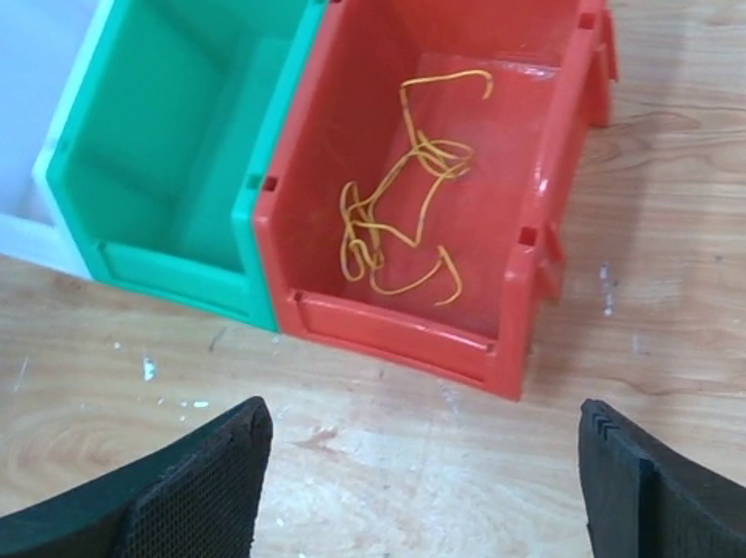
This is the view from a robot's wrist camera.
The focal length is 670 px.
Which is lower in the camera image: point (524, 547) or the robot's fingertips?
Point (524, 547).

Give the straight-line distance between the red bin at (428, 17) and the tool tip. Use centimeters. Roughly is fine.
25

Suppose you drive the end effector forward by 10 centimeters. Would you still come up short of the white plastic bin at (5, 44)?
Yes.

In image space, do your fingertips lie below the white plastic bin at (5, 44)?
Yes.

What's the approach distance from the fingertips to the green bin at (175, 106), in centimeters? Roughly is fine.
25

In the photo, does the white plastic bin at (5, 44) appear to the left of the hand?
Yes.

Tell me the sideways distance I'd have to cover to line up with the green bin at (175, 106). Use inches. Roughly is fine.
6 to the left

